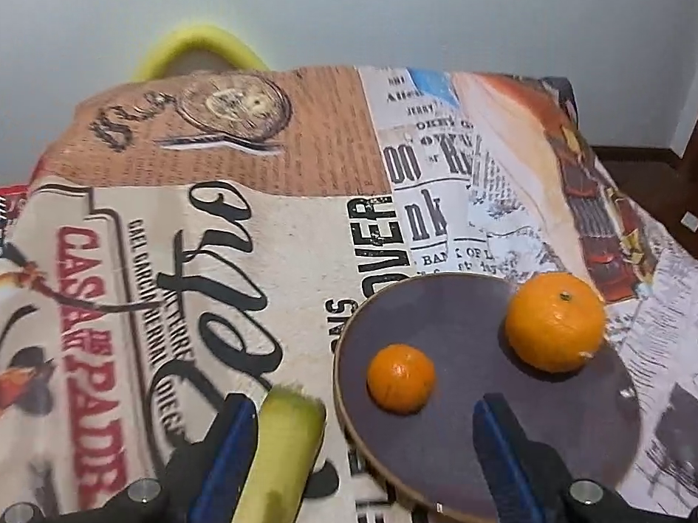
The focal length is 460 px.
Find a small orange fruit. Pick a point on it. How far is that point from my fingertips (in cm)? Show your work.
Where the fingertips would meet: pixel (366, 404), depth ≈ 13.1 cm
Small orange fruit: pixel (401, 375), depth ≈ 23.6 cm
Forward = object depth − fingertip depth = 23.6 − 13.1 = 10.5 cm
Right of the fingertips ≈ 1.8 cm
Down from the fingertips ≈ 1.2 cm
Total distance = √(forward² + right² + down²) = √(10.5² + 1.8² + 1.2²) = 10.7 cm
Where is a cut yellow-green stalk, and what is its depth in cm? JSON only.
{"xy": [290, 415], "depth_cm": 21.8}
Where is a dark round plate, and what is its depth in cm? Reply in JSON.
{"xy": [450, 315], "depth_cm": 30.4}
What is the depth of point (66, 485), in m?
0.179
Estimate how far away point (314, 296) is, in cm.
32.2
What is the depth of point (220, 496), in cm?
8.3
